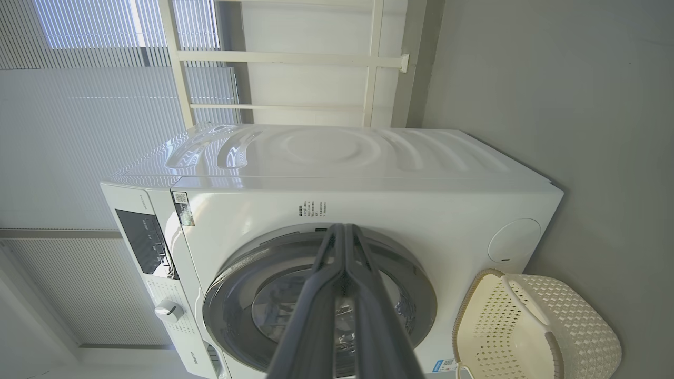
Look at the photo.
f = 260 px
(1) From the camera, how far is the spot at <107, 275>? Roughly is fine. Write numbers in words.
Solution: One thousand six hundred ninety-six millimetres.
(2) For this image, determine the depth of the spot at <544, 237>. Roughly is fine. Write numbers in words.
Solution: Five hundred twenty millimetres.
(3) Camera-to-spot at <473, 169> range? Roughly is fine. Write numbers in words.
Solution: Five hundred four millimetres.
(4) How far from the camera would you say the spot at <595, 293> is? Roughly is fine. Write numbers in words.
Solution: Four hundred fifteen millimetres.
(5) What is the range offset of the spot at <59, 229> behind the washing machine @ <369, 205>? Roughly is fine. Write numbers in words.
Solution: One thousand ninety-nine millimetres.
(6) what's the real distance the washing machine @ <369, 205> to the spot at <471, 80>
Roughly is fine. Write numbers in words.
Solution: Six hundred thirty-nine millimetres.
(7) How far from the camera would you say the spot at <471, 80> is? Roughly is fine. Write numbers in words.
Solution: Seven hundred ninety-nine millimetres.
